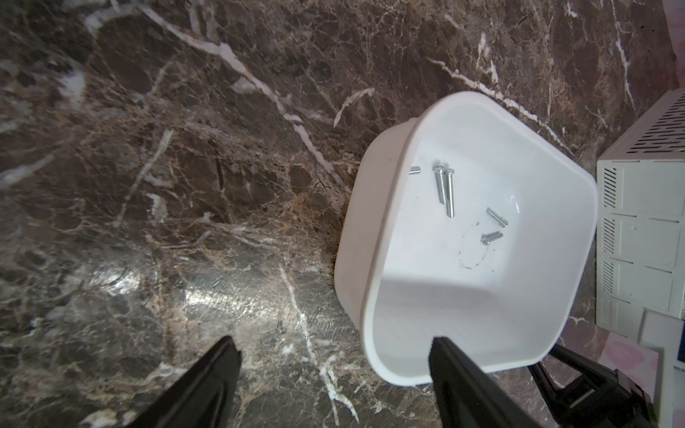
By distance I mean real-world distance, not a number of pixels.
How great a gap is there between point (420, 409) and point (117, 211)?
0.321 metres

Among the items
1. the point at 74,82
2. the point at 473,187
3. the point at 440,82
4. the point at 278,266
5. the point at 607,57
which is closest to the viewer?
the point at 74,82

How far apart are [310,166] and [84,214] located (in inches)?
4.70

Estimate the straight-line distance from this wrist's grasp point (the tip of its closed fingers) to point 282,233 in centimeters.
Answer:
8.6

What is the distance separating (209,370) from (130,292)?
0.095 m

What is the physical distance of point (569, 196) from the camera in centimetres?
21.9

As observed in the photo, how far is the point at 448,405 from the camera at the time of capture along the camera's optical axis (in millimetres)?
87

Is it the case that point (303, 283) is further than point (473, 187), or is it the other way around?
point (473, 187)

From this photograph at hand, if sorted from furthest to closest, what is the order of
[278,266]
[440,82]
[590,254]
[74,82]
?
1. [590,254]
2. [440,82]
3. [278,266]
4. [74,82]

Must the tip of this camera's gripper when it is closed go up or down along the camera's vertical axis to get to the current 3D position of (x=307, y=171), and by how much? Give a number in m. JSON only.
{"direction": "up", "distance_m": 0.077}

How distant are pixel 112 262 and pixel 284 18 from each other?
15.9 centimetres

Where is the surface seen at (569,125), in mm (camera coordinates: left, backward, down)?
(-293, -300, -104)

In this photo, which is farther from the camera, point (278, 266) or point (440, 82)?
point (440, 82)

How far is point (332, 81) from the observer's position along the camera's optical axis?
6.32 inches

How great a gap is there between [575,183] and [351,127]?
19.6cm

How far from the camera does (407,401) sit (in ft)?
0.824

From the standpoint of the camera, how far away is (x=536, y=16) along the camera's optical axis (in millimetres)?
240

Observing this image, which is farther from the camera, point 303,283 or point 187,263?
point 303,283

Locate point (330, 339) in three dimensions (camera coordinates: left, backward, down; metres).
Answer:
(0.005, -0.194, 0.096)

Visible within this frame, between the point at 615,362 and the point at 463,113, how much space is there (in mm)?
807

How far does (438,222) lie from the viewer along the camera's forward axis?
0.222 metres

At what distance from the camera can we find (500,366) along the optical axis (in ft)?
0.607

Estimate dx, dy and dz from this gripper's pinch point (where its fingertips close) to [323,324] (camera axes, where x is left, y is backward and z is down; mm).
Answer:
(10, -94, 31)

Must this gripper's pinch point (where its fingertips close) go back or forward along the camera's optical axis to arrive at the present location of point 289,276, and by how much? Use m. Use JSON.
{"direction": "forward", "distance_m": 0.075}

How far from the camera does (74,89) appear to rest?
10.9cm

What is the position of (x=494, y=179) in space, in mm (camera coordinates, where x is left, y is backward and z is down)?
(-158, -240, -32)

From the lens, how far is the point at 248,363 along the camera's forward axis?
0.549 feet
